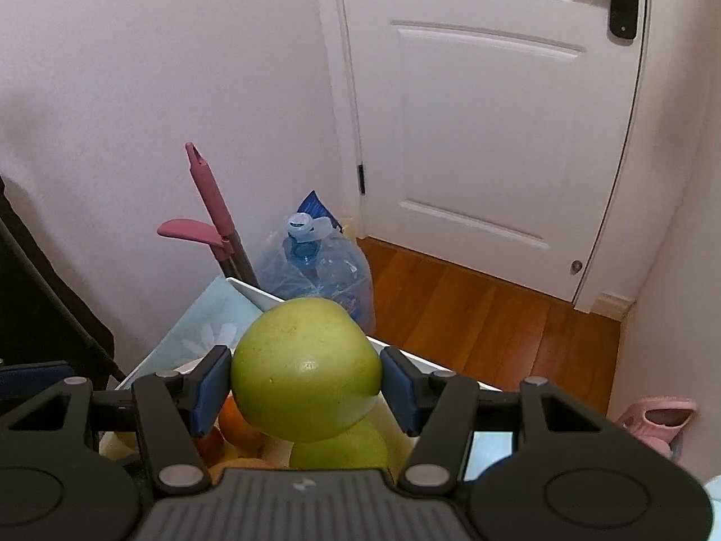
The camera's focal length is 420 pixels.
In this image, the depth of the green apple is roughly 12 cm.
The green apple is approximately 5 cm in width.
